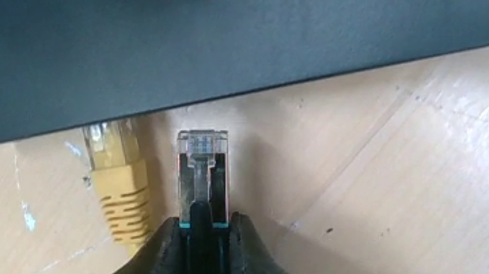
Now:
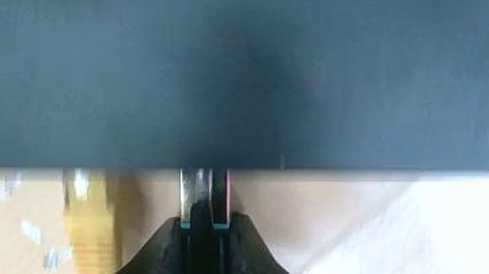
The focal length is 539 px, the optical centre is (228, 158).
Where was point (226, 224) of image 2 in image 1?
on the gripper
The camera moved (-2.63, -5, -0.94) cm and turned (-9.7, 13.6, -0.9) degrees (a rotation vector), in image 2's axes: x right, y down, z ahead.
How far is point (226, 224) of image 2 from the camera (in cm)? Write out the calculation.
Same point in image 1: it moves with the camera, so can't triangulate
Depth ≈ 13.0 cm
